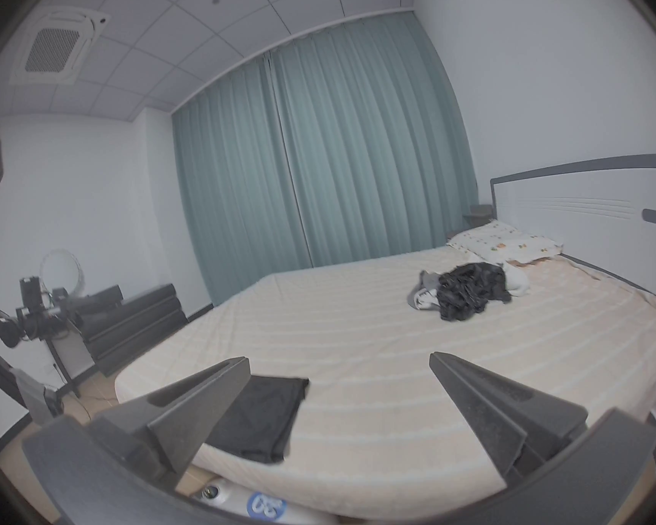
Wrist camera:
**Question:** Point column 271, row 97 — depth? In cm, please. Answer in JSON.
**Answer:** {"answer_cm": 164}

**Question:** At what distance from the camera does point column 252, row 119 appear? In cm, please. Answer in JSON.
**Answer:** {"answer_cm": 175}

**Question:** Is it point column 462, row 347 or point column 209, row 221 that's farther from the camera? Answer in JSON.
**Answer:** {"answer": "point column 209, row 221"}

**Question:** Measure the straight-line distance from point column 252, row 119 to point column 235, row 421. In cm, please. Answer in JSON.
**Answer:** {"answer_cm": 241}

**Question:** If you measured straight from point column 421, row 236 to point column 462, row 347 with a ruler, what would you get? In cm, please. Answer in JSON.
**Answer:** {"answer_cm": 144}

